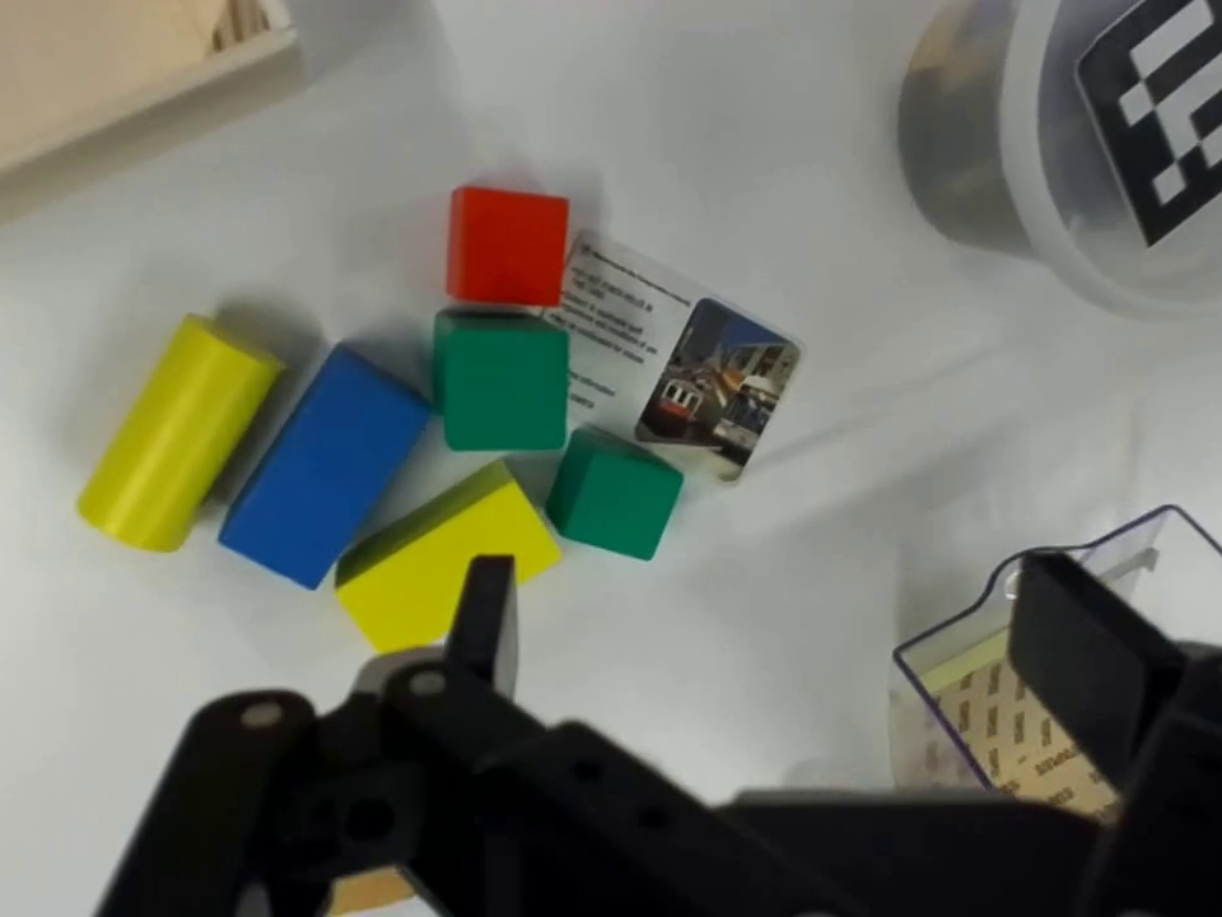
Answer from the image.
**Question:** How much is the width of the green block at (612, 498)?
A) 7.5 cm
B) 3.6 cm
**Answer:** B

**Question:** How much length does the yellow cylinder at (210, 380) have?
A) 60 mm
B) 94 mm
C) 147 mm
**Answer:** A

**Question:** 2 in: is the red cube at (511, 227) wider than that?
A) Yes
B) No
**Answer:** B

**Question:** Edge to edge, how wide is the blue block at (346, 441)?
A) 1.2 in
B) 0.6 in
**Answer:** A

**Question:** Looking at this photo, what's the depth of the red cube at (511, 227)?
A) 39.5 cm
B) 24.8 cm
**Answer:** B

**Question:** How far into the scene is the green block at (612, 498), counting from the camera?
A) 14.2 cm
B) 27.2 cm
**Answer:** B

